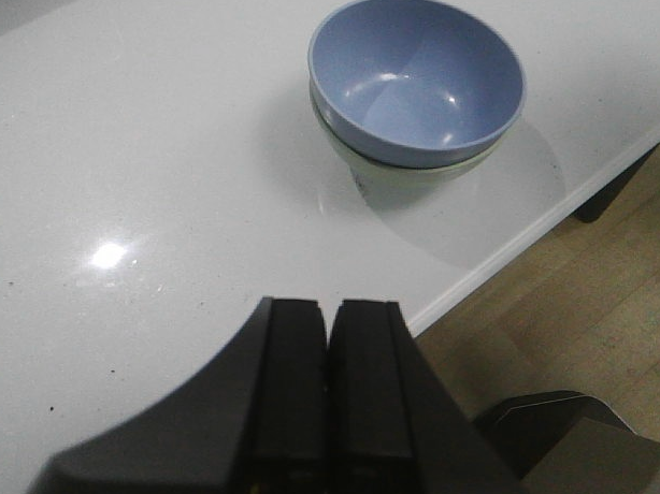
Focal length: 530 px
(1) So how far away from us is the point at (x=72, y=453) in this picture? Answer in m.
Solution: 0.066 metres
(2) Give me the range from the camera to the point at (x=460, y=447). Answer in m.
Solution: 0.074 metres
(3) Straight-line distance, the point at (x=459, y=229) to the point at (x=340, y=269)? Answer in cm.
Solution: 8.4 centimetres
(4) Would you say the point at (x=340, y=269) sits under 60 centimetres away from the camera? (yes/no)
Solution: yes
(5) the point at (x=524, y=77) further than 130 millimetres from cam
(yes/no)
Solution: yes
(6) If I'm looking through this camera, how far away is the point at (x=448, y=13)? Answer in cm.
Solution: 34.8 centimetres
